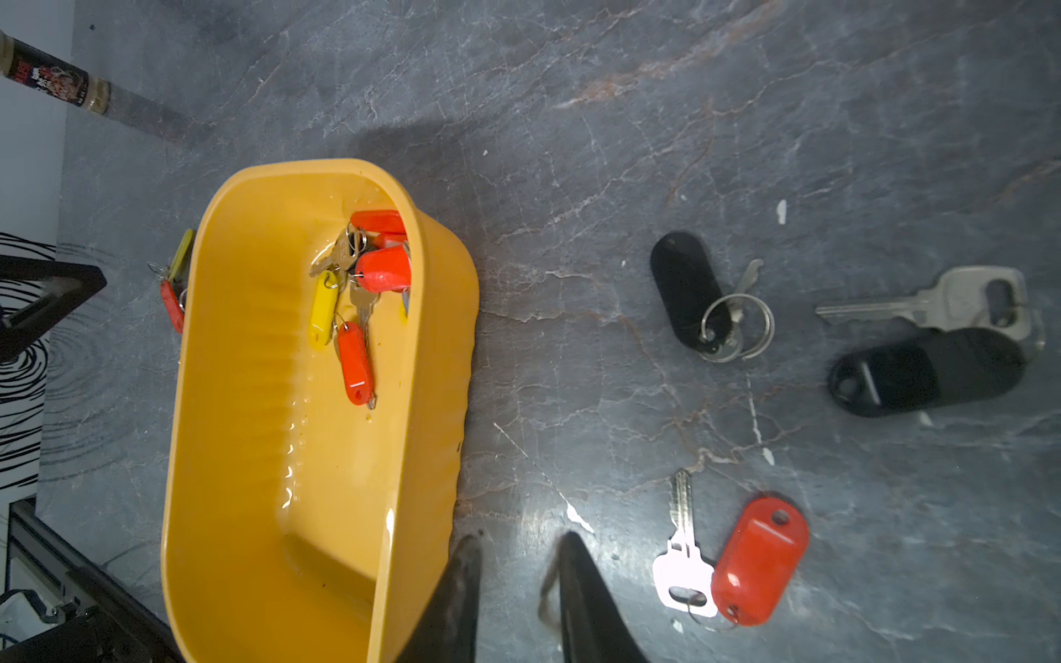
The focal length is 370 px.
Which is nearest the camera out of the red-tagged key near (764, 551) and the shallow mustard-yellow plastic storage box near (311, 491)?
The red-tagged key.

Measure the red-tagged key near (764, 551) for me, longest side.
Approximately 4.9 centimetres.

